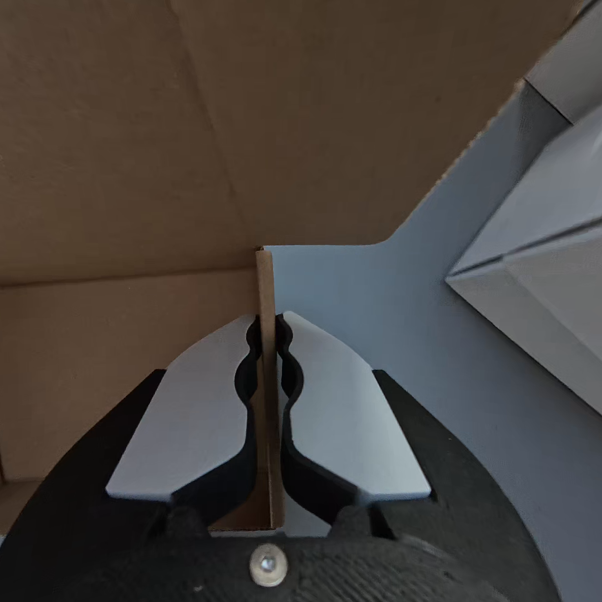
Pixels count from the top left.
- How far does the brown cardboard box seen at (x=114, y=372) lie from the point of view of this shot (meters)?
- I'd estimate 0.142 m.
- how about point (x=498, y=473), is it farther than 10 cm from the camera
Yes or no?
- yes
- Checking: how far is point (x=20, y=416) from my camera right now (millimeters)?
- Somewhere near 140 mm.
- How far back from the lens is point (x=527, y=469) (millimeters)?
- Close to 197 mm.
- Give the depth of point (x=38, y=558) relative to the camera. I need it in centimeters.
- The depth is 4.5 cm.
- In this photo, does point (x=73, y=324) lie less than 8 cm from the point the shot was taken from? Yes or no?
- no
